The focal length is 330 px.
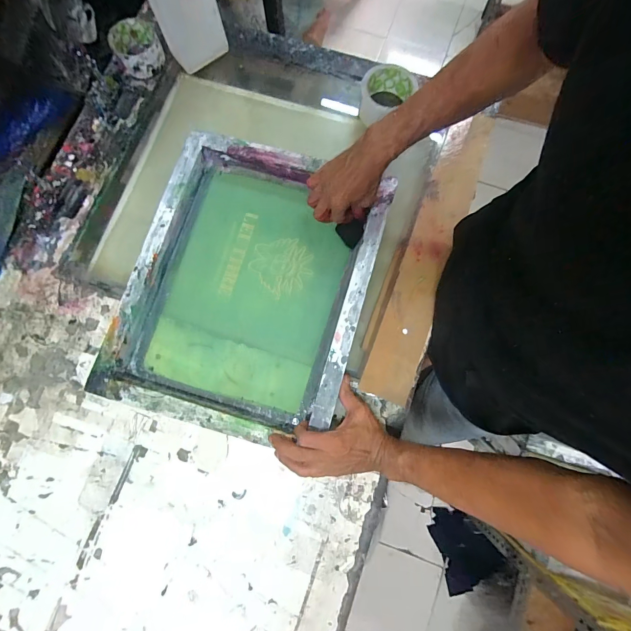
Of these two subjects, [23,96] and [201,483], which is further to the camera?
[23,96]

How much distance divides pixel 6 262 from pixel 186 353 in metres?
0.339

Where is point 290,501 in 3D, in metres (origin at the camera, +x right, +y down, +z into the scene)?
(-0.036, 0.273, 0.481)

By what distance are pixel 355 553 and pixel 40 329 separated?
59.0 centimetres

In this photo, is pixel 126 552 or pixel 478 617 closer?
pixel 126 552

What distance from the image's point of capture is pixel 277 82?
664mm

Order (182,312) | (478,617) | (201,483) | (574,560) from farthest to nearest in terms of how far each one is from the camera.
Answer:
(478,617)
(182,312)
(201,483)
(574,560)

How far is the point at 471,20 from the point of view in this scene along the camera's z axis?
1.605 meters

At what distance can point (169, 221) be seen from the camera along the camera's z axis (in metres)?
0.528

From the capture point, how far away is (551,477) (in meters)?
0.303

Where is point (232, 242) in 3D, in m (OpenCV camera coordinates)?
(-0.140, -0.123, 0.560)

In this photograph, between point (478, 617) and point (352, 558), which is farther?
point (478, 617)

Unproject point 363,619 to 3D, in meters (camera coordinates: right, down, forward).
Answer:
(0.163, 1.042, 1.113)

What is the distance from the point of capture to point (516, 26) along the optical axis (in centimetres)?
35.4

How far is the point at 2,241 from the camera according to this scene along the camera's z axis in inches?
29.47

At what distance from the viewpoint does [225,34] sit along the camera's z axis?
23.51 inches

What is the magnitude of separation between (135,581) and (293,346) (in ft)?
1.296

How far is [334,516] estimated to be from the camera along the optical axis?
47.5 centimetres

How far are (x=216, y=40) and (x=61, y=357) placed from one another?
0.601 metres

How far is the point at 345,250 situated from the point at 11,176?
781mm

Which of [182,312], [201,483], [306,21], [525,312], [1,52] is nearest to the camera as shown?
[525,312]

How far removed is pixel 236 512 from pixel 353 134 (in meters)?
0.689

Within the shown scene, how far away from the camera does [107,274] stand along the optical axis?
56.5 cm
